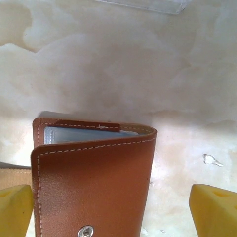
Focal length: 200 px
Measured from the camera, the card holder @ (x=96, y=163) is 0.097 m away.
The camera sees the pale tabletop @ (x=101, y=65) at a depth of 0.120 m.
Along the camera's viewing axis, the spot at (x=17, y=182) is 0.143 m out.
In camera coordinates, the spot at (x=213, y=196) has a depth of 0.077 m.
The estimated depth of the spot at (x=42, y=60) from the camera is 0.119 m.
